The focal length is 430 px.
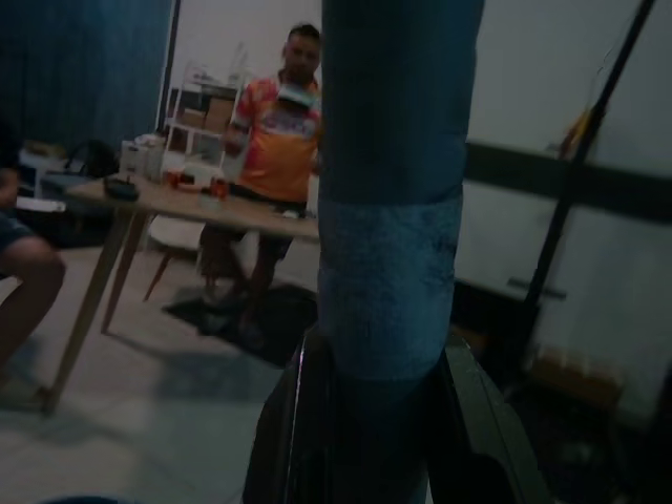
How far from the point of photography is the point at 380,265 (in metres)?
0.080

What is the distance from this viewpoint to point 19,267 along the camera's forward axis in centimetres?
114.5

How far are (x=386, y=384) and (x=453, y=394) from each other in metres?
0.011

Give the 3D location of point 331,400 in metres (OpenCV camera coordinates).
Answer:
(-0.001, 0.026, 0.074)

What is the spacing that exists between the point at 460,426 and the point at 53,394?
1.370 m

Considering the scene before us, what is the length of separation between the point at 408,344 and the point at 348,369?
0.46 inches

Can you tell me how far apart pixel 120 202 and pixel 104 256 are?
0.159 meters

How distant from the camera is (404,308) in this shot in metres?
0.083

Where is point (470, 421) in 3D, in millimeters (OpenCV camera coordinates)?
(22, 27, 69)

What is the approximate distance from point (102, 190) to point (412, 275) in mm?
1301

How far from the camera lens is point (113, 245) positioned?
117.8 cm

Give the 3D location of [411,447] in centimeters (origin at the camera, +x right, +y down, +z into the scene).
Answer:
(1.4, 3.8, 8.2)

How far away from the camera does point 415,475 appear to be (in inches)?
3.35

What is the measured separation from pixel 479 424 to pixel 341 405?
25mm

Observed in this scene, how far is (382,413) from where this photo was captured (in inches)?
3.09

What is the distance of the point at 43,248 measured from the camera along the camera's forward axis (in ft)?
3.816

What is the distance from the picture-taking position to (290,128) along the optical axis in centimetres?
150.1

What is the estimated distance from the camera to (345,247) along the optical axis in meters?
0.086
